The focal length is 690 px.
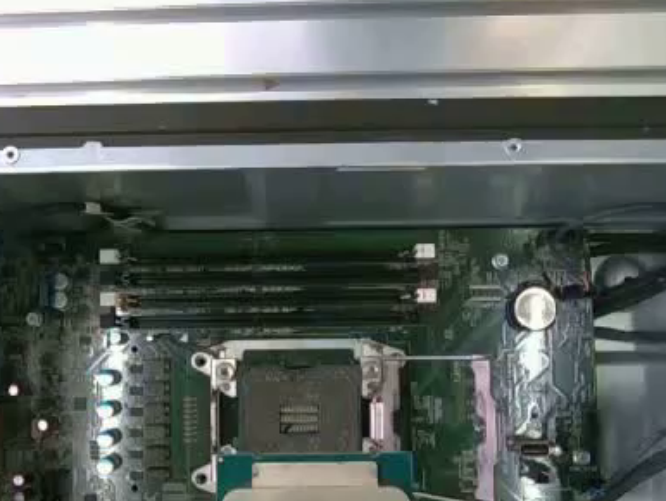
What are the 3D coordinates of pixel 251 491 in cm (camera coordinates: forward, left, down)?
(15.0, 1.8, 5.4)

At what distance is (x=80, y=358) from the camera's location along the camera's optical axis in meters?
0.322

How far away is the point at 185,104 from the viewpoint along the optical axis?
188mm

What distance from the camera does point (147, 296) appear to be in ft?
1.066

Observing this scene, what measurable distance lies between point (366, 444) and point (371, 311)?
63mm

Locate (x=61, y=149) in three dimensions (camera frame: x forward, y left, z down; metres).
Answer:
(0.185, 0.075, -0.028)

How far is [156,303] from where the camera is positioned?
0.326 metres

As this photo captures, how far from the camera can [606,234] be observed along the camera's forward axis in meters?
0.361

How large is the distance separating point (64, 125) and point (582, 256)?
25.4 centimetres

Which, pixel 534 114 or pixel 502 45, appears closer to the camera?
pixel 534 114

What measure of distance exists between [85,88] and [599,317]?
0.955 ft

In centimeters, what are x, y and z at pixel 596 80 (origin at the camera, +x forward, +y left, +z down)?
(37.5, -13.7, -8.8)

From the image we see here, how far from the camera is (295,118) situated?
190 millimetres

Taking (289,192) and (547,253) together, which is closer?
(289,192)

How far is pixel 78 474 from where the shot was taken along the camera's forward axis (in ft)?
1.031

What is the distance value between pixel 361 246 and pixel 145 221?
4.10 inches

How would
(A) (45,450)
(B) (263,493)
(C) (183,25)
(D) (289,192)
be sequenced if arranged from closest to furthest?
1. (B) (263,493)
2. (D) (289,192)
3. (A) (45,450)
4. (C) (183,25)

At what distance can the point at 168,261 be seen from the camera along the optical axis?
12.95 inches

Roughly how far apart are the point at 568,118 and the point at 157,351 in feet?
0.707

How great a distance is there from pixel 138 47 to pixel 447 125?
9.09 inches

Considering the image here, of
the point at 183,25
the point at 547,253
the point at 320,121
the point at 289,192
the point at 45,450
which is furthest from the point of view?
the point at 183,25

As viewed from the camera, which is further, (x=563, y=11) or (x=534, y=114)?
(x=563, y=11)

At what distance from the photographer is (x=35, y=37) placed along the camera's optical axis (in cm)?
36.2
